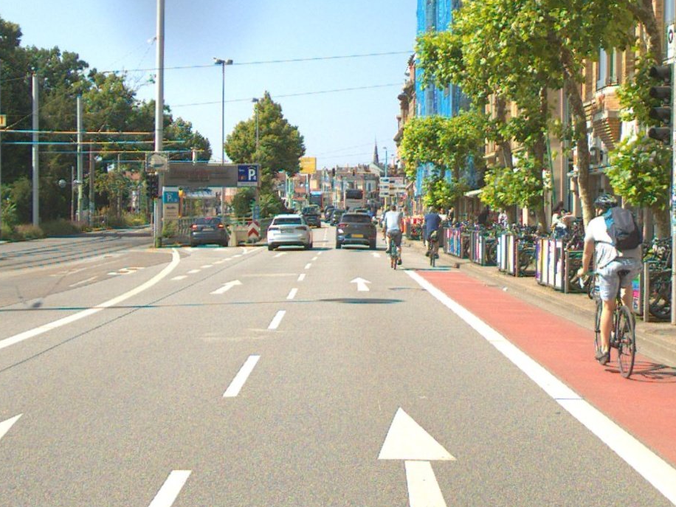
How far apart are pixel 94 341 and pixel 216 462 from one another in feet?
26.5

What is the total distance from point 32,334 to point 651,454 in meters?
10.5

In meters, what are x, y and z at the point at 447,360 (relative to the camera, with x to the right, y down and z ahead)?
(1.17, 1.09, 12.75)

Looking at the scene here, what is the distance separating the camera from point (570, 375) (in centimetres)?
1171

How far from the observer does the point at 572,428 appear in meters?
8.68

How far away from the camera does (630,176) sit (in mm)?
20366

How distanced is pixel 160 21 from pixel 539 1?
4049cm

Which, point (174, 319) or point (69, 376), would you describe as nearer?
point (69, 376)

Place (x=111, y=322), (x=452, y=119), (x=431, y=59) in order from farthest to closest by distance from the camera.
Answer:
1. (x=452, y=119)
2. (x=431, y=59)
3. (x=111, y=322)

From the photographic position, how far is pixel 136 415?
9299 millimetres

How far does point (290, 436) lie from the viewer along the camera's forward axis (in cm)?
829

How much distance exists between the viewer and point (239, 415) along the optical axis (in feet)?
30.5

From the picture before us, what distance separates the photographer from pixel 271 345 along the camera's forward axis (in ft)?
46.5

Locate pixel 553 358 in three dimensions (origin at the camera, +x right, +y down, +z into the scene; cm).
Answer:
(238, 111, 1312)

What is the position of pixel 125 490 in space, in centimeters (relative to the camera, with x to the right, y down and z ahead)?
(-119, 127, 681)

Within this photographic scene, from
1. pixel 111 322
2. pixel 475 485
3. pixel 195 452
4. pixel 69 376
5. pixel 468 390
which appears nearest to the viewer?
pixel 475 485

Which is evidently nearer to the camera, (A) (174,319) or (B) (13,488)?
(B) (13,488)

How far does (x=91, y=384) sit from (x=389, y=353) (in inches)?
140

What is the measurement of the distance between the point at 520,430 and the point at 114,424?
2985 millimetres

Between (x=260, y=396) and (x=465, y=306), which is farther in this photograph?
(x=465, y=306)

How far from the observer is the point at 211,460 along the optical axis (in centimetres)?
755

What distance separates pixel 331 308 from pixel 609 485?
13.2 metres

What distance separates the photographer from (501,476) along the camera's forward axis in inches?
279
